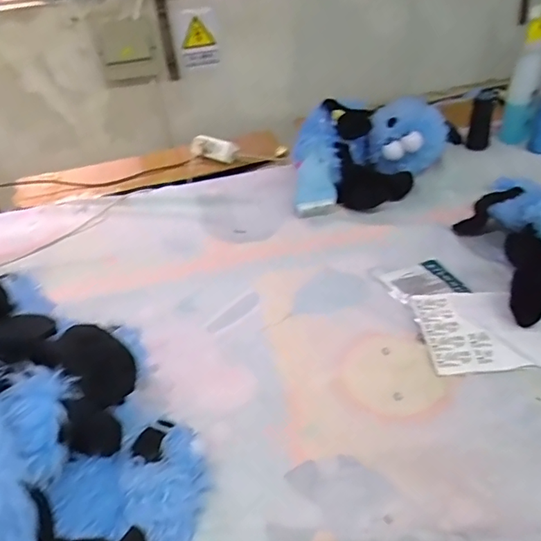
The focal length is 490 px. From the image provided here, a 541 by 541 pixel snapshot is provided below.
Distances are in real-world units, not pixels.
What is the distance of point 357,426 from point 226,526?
15.0 cm

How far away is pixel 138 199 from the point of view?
3.082 feet

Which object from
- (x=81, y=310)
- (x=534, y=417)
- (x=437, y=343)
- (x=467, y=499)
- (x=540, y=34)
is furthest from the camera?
(x=540, y=34)

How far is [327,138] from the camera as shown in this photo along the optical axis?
819 millimetres

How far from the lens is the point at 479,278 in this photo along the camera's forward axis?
639 mm

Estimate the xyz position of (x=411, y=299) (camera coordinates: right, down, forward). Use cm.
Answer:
(17.4, 3.6, 60.7)

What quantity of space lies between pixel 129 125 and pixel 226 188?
1.003m

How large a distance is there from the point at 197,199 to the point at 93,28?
1.021 m

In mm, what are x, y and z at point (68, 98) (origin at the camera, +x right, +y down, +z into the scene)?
(-690, -591, 1676)

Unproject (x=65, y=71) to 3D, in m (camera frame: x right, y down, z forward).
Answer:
(-0.683, -0.665, 1.626)

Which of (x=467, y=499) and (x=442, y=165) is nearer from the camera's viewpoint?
(x=467, y=499)

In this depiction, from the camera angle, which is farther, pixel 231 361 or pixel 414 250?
pixel 414 250

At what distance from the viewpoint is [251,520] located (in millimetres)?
422

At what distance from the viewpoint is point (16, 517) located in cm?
32.8

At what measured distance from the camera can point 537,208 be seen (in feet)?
1.751

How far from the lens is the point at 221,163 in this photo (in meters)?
1.239

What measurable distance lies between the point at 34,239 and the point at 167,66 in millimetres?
1038

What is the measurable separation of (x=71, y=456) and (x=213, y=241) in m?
0.427

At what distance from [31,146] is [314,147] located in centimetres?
131.6

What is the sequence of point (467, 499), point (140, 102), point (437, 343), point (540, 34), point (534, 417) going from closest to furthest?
point (467, 499) → point (534, 417) → point (437, 343) → point (540, 34) → point (140, 102)

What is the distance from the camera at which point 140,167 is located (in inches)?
48.86

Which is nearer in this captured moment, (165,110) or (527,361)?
(527,361)

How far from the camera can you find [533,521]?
1.288 ft
